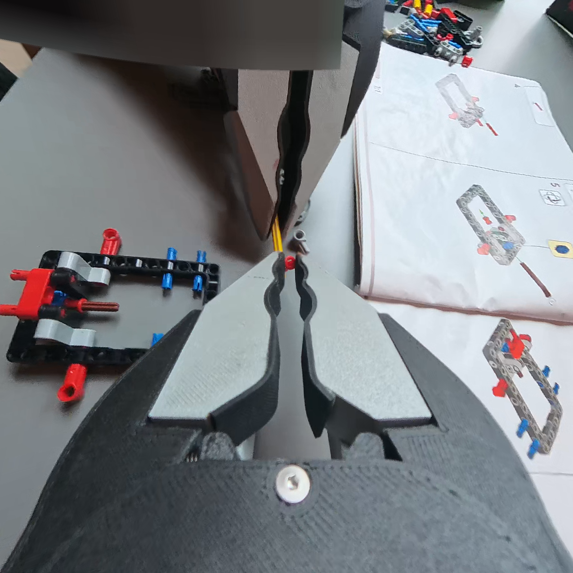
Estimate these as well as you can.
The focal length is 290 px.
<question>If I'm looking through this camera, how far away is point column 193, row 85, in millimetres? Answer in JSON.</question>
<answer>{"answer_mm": 223}</answer>
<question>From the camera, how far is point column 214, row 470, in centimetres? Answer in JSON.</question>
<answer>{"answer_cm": 5.2}</answer>
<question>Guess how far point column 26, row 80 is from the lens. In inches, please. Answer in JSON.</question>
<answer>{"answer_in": 7.9}</answer>
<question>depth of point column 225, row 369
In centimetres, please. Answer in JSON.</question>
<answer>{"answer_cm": 7.6}</answer>
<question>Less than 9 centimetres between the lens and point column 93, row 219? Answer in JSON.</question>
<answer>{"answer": false}</answer>
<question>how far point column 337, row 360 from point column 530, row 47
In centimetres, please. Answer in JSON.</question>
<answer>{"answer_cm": 45.1}</answer>
